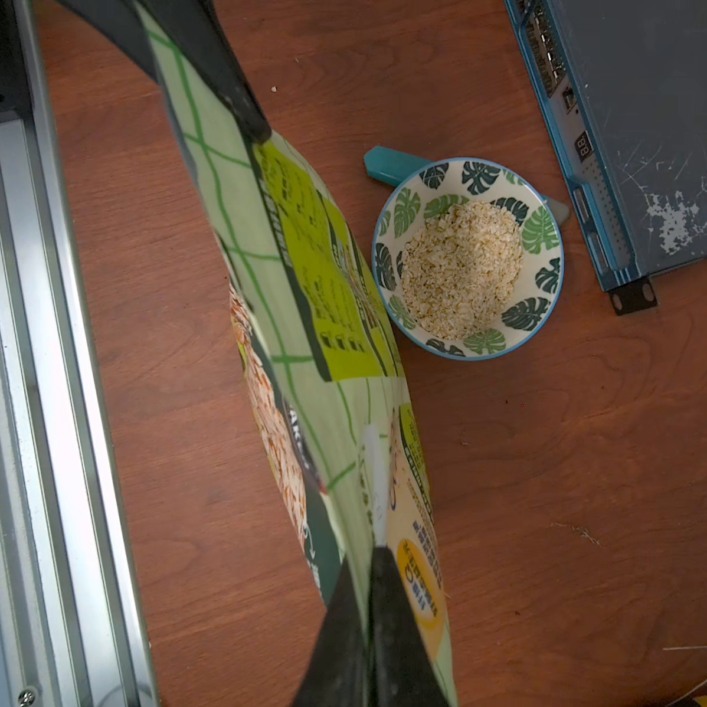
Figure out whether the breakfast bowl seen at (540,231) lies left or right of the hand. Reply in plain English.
My answer: right.
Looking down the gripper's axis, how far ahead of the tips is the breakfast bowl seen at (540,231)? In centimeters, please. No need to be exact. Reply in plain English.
Estimated 21 centimeters.
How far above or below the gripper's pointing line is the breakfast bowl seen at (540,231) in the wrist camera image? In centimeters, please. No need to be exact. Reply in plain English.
Should be 3 centimeters up.
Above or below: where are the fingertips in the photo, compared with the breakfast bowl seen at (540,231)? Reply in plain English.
The fingertips appear below the breakfast bowl seen at (540,231) in the photo.
